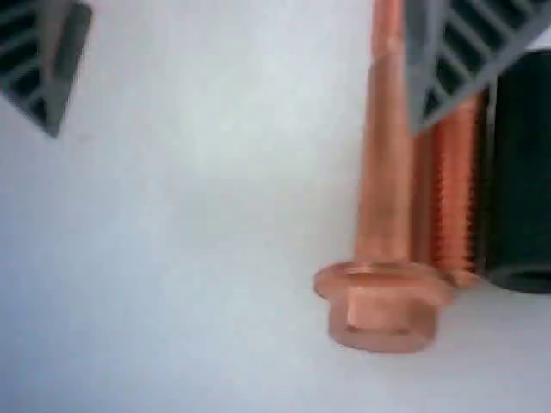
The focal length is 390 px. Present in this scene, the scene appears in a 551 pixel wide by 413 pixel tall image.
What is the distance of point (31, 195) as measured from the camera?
0.147 m

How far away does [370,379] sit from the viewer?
171 millimetres

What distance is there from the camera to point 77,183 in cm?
14.4

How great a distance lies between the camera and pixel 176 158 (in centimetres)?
14.0

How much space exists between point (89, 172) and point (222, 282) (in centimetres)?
6.5

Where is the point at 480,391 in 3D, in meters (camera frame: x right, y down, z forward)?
(0.090, 0.081, 0.171)

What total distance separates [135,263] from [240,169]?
0.192ft

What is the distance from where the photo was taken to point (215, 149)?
13.8 centimetres

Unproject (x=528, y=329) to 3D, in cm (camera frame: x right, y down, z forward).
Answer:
(10.4, 5.1, 16.0)

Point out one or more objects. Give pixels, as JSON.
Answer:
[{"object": "threaded copper shaft", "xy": [452, 188]}, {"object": "copper bolt", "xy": [382, 249]}]

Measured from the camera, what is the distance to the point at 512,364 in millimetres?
166

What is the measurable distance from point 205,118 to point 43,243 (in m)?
0.083

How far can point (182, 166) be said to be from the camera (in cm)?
14.1

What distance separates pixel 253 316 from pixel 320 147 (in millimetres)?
75

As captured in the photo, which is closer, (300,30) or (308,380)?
(300,30)

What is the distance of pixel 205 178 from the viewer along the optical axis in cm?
14.2
